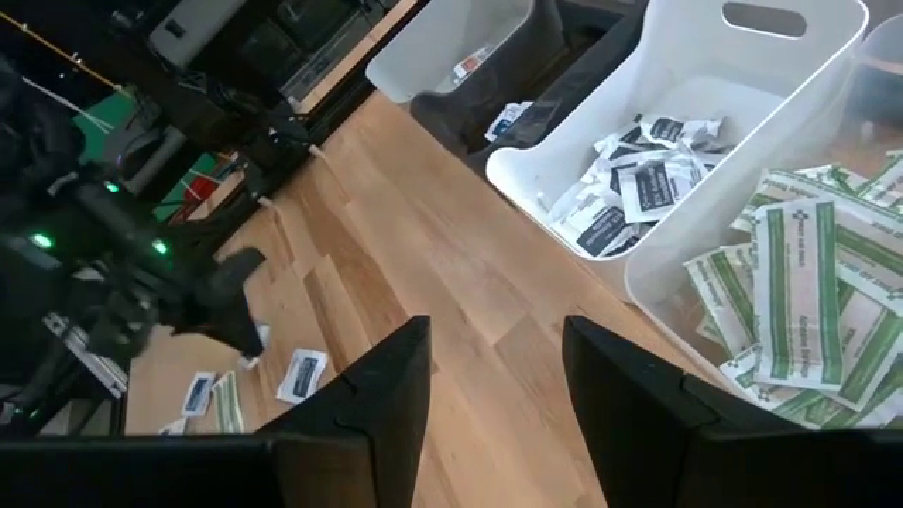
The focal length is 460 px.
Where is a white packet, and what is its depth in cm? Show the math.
Position in the image: (195, 402)
Endpoints: (192, 416), (203, 371)
Apparent size = √((203 − 192)² + (416 − 371)²) = 46 px
True size ≈ 5.3 cm
Distance = focal length × true size ÷ apparent size = 460 × 5.3 ÷ 46 = 53.0 cm
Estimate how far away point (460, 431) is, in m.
0.33
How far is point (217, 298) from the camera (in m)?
0.36
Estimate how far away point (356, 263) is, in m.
0.49
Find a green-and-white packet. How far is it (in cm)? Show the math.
Position in the image: (795, 237)
Endpoints: (796, 202), (799, 387)
Apparent size = √((799 − 796)² + (387 − 202)²) = 185 px
True size ≈ 8.7 cm
Distance = focal length × true size ÷ apparent size = 460 × 8.7 ÷ 185 = 21.6 cm
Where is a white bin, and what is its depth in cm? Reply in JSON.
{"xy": [710, 68], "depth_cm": 34.3}
